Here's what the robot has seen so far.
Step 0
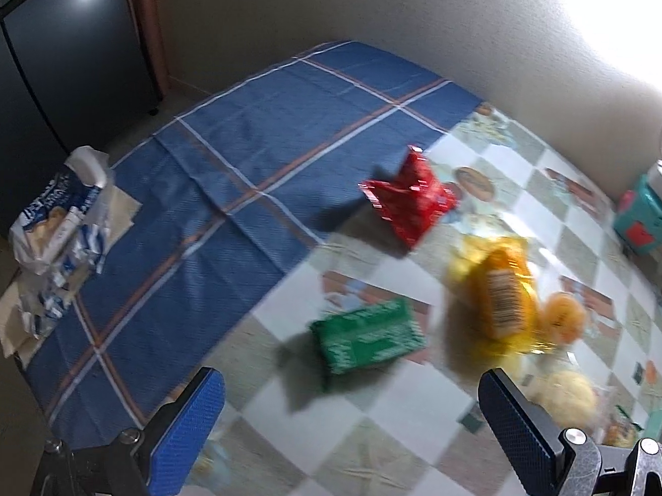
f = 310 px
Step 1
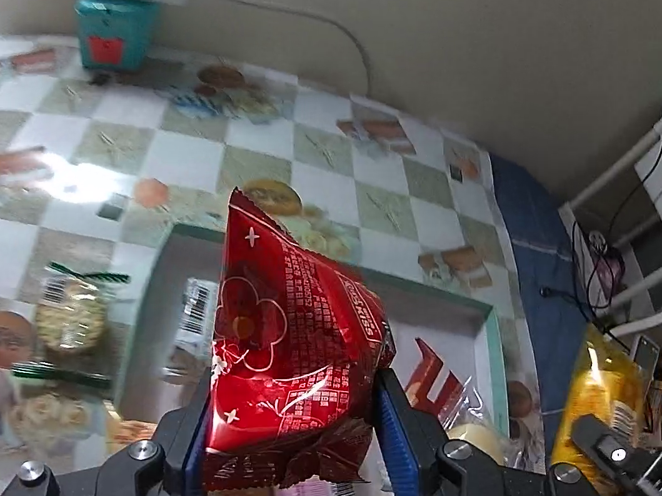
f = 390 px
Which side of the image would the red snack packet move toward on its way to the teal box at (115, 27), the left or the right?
Left
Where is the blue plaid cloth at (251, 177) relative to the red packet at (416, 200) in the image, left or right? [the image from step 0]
Left
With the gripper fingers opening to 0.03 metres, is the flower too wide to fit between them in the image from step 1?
No
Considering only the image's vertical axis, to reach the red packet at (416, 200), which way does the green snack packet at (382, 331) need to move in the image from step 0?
Up
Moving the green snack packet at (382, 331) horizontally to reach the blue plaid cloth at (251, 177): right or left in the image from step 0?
Left
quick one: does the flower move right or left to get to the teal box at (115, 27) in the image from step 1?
Left
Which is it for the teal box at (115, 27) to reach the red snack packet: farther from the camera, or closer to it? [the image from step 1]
Closer
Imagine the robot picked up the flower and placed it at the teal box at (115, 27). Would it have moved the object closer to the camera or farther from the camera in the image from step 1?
Farther
